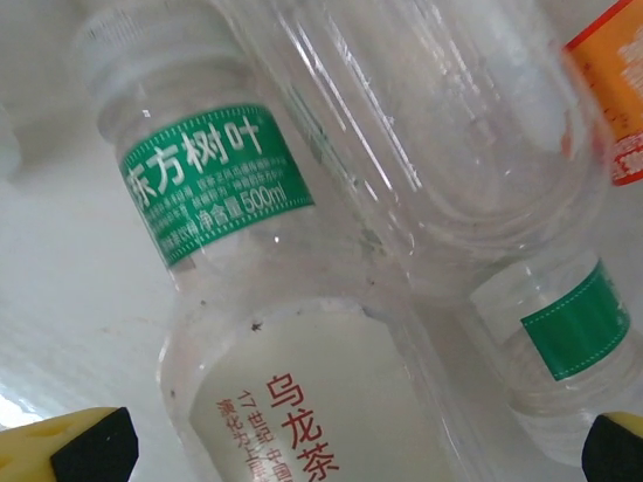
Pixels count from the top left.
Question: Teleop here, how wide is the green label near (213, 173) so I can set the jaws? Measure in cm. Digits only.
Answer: 3.6

